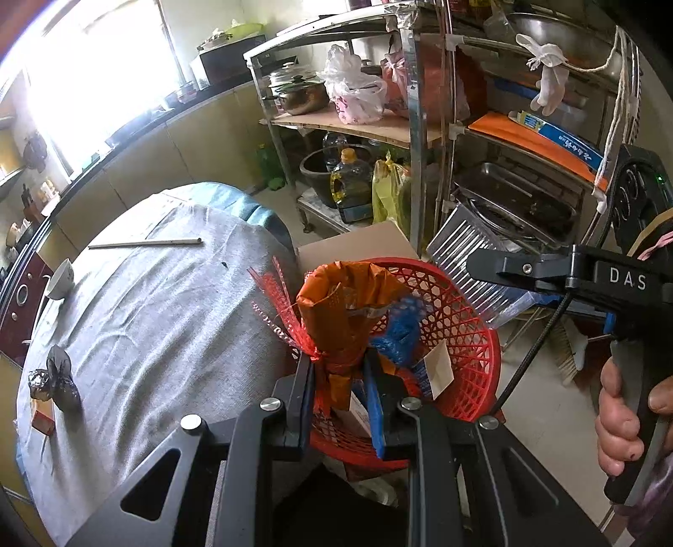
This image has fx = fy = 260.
Q: What is the depth value of the red basket near 471,349, in millimeters? A rough figure will do.
A: 274 mm.
Q: In terms of distance to the camera, which is greater: the spot at 361,165 or the grey tablecloth near 168,320?
A: The spot at 361,165.
Q: Estimate depth: the spot at 173,130. (in millimeters) A rough figure will do.
A: 984 mm.
Q: Which is nearer to us in this shot, the spot at 435,216 or the spot at 453,410?
A: The spot at 453,410.
Q: The spot at 212,338 vs the spot at 206,248: is the first one farther from the camera?
A: No.
Q: Quick sanity check: the spot at 523,260 more than 60 mm out from the camera?
A: Yes.
